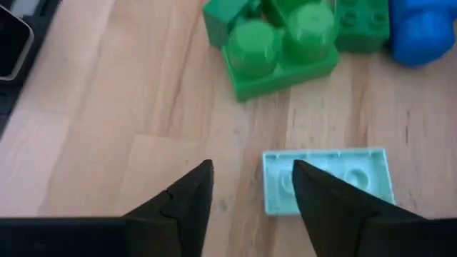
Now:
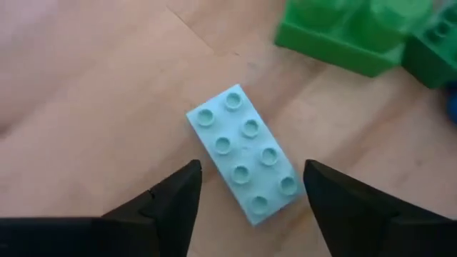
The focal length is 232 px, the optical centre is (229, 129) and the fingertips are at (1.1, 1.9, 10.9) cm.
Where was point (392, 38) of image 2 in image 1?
[324, 48]
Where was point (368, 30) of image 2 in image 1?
[301, 52]
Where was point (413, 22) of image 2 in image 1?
[329, 30]
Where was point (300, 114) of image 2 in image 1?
[300, 141]
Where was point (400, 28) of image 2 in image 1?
[323, 41]
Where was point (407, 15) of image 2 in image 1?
[322, 30]
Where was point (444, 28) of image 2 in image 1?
[352, 15]
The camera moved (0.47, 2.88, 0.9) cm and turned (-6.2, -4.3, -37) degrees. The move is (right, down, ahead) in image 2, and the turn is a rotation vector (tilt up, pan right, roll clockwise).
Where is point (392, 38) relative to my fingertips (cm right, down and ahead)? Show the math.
Same point in image 1: (324, 48)
Lens distortion: small
Without the rotation = (324, 48) rotated by (6.2, 4.3, 37) degrees = (387, 102)
Parallax in y = 102 - 38 = 64 px
Pixels from centre = 102 - 129 = -27 px
Depth = (focal length * move down - pixels from centre * move ahead) / parallax = (232 * 2.88 - (-27) * 0.9) / 64 = (668.16 - (-24.3)) / 64 = 692.46 / 64 = 10.8 cm
Right of the camera = (x - centre x) * depth / focal length = (392 - 229) * 10.8 / 232 = 7.6 cm
Down from the camera = (y - centre y) * depth / focal length = (38 - 129) * 10.8 / 232 = -4.2 cm
From the fingertips = (right, down, depth) - fingertips = (7.6, -4.2, 10.8) - (1.1, 1.9, 10.9) = (6.5, -6.1, -0.1) cm
Between the fingers? no
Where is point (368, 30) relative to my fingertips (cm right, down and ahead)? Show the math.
Same point in image 1: (301, 52)
Lens distortion: small
Without the rotation = (301, 52) rotated by (6.2, 4.3, 37) degrees = (364, 91)
Parallax in y = 91 - 30 = 61 px
Pixels from centre = 91 - 129 = -38 px
Depth = (focal length * move down - pixels from centre * move ahead) / parallax = (232 * 2.88 - (-38) * 0.9) / 61 = (668.16 - (-34.2)) / 61 = 702.36 / 61 = 11.5 cm
Right of the camera = (x - centre x) * depth / focal length = (368 - 229) * 11.5 / 232 = 6.9 cm
Down from the camera = (y - centre y) * depth / focal length = (30 - 129) * 11.5 / 232 = -4.9 cm
From the fingertips = (right, down, depth) - fingertips = (6.9, -4.9, 11.5) - (1.1, 1.9, 10.9) = (5.8, -6.8, 0.6) cm
Between the fingers? no
